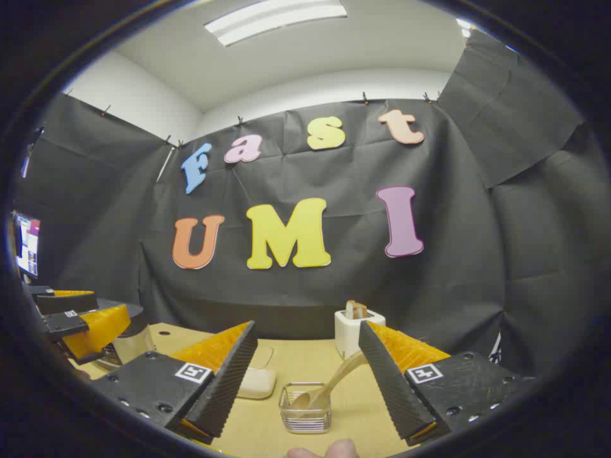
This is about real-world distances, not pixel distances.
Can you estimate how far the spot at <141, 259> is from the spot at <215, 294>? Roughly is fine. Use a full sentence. distance from the spot at <215, 294> to the spot at <141, 259> is roughly 63 cm
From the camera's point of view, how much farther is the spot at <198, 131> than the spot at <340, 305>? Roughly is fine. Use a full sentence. How much farther the spot at <198, 131> is than the spot at <340, 305> from the camera: 129 cm.
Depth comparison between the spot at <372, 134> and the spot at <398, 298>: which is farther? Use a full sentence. Given the spot at <372, 134> and the spot at <398, 298>, the farther one from the lens is the spot at <372, 134>.
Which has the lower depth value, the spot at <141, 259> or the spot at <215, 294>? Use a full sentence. Of the spot at <141, 259> and the spot at <215, 294>, the camera is closer to the spot at <215, 294>.
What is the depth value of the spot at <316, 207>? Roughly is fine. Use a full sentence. From the lens, the spot at <316, 207> is about 84 cm away.
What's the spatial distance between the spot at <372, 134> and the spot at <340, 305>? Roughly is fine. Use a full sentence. Going straight from the spot at <372, 134> to the spot at <340, 305> covers 93 cm.
